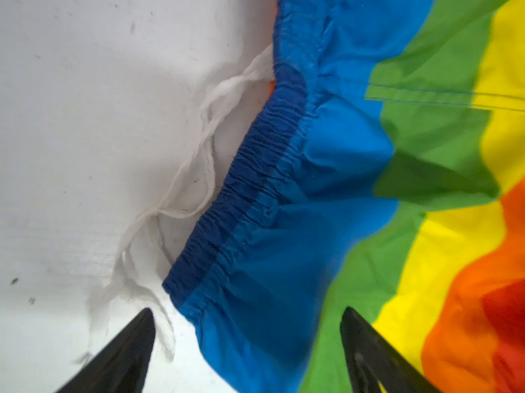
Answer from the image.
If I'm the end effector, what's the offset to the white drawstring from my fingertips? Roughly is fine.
Roughly 0.01 m left, 0.08 m up and 0.07 m forward.
